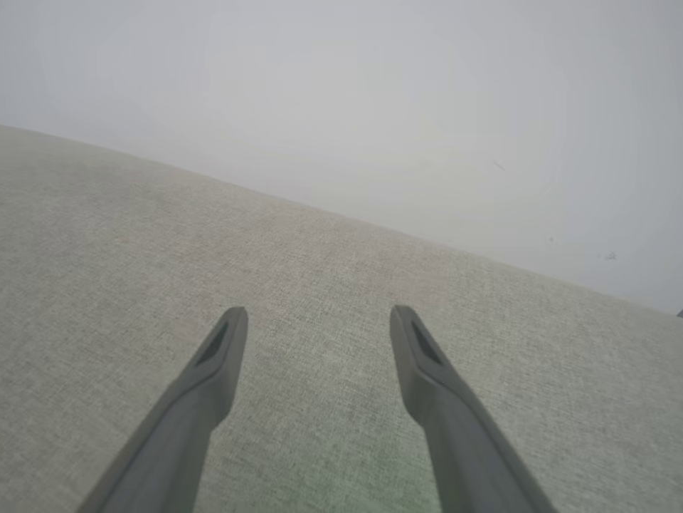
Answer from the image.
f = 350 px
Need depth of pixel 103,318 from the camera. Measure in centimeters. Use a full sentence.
The distance from the camera to pixel 103,318 is 17.3 centimeters.
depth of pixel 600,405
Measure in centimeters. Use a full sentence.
The estimated depth of pixel 600,405 from the camera is 18.3 centimeters.
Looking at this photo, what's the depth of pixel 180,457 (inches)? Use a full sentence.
Relative to the camera, pixel 180,457 sits at a depth of 2.5 inches.
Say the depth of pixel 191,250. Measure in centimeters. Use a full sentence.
The camera sees pixel 191,250 at a depth of 22.5 centimeters.
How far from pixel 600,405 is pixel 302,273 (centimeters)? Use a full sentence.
Pixel 302,273 and pixel 600,405 sit about 17.3 centimeters from each other.
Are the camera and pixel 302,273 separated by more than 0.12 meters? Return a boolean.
true
